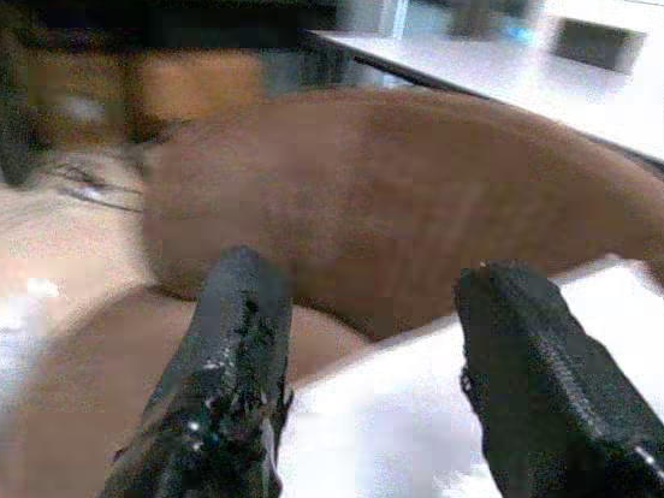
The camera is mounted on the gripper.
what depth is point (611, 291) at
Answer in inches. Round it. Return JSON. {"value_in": 16}
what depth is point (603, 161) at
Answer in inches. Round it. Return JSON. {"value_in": 25}
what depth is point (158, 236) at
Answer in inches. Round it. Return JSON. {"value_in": 30}
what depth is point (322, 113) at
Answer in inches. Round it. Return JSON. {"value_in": 31}
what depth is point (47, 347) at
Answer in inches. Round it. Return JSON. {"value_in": 31}
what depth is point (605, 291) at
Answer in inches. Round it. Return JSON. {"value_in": 17}
